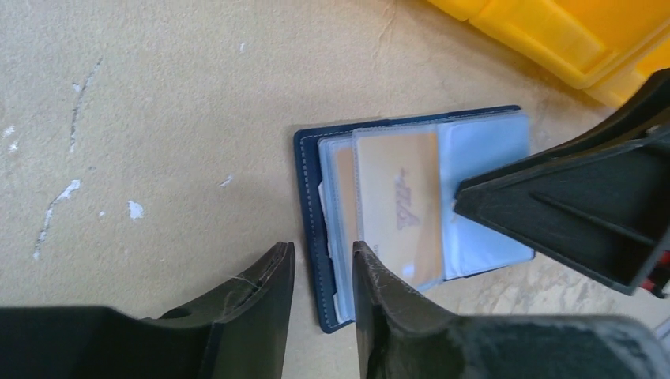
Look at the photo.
Input: Is point column 430, row 60 less than 50 cm away from where the picture was taken? True or false?
Output: true
Input: Point column 261, row 146 — depth? Round it. Answer in a sentence.
Output: From the viewpoint of this photo, point column 261, row 146 is 16 cm away.
Input: If I drew a straight line from point column 224, row 108 to point column 195, row 239, how long would it be? Round it. Answer in a sentence.
Output: In the real scene, point column 224, row 108 and point column 195, row 239 are separated by 6 cm, point to point.
Input: What distance is point column 224, row 108 from the camera at? Round it. Tell me briefly.
Output: The scene depth at point column 224, row 108 is 15 cm.
Input: Is point column 311, row 70 nearer the camera than point column 75, row 85 is? True or false?
Output: false
Input: Checking: how far is point column 195, row 239 from my camera right now? Round it. Answer in a sentence.
Output: Along the camera's viewing axis, point column 195, row 239 is 14 cm out.
